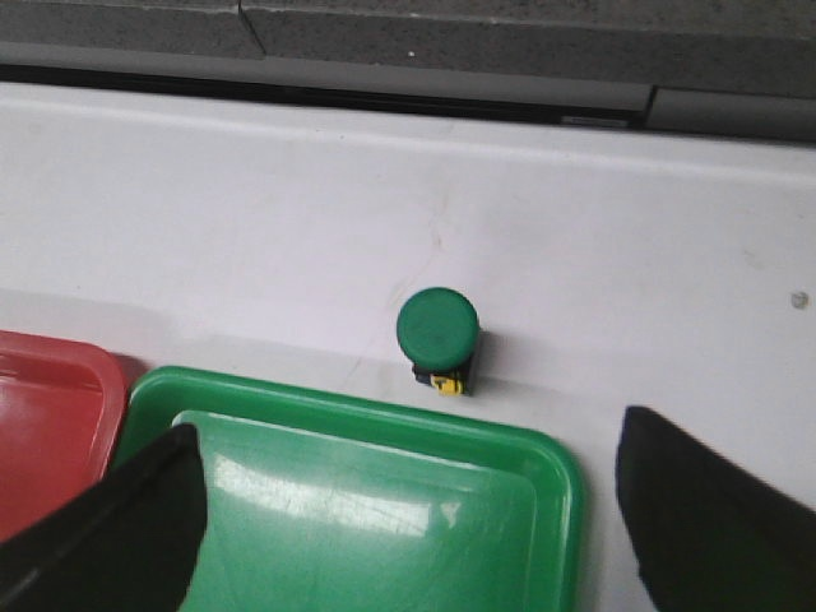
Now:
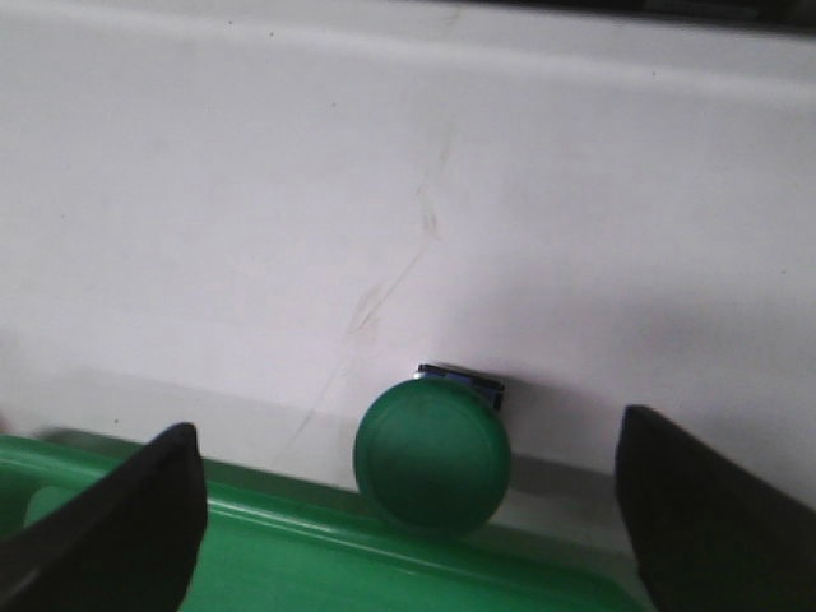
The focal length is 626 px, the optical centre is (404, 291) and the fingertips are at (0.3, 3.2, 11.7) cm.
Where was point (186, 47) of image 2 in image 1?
[288, 145]
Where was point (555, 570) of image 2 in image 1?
[512, 425]
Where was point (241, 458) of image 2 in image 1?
[315, 387]
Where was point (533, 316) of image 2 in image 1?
[502, 295]
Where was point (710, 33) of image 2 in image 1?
[600, 134]
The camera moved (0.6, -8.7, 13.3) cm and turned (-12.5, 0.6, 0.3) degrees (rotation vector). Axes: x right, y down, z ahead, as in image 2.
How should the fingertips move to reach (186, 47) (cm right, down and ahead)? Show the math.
Same point in image 1: (288, 145)
Lens distortion: small
Corrected for the turn = (288, 145) rotated by (12.5, -0.6, -0.3) degrees = (270, -9)
Disparity in x = 270 - 186 = 84 px
Pixels from centre = 270 - 404 = -134 px
Depth = (focal length · move right - pixels from centre · move ahead) / disparity = (626 · 0.6 - (-134) · 13.3) / 84 = (375.6 - (-1782.2)) / 84 = 2157.8 / 84 = 25.7 cm
Right of the camera ≈ -8.8 cm
Down from the camera ≈ -9.9 cm
From the fingertips = (right, down, depth) - fingertips = (-8.8, -9.9, 25.7) - (0.3, 3.2, 11.7) = (-9.1, -13.1, 14.0) cm
Would closing now pinch that exact spot? no
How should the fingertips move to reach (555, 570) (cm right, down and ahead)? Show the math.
Same point in image 1: (512, 425)
Lens distortion: small
Corrected for the turn = (512, 425) rotated by (12.5, -0.6, -0.3) degrees = (503, 286)
Disparity in y = 286 - 570 = -284 px
Pixels from centre = 286 - 291 = -5 px
Depth = (focal length · move down - pixels from centre · move ahead) / disparity = (626 · (-8.7) - (-5) · 13.3) / (-284) = (-5446.2 - (-66.5)) / (-284) = -5379.7 / (-284) = 18.9 cm
Right of the camera = (x - centre x) · depth / focal length = (555 - 404) · 18.9 / 626 = 4.6 cm
Down from the camera = (y - centre y) · depth / focal length = (570 - 291) · 18.9 / 626 = 8.4 cm
From the fingertips = (right, down, depth) - fingertips = (4.6, 8.4, 18.9) - (0.3, 3.2, 11.7) = (4.3, 5.2, 7.2) cm
Would closing now pinch that exact spot? no
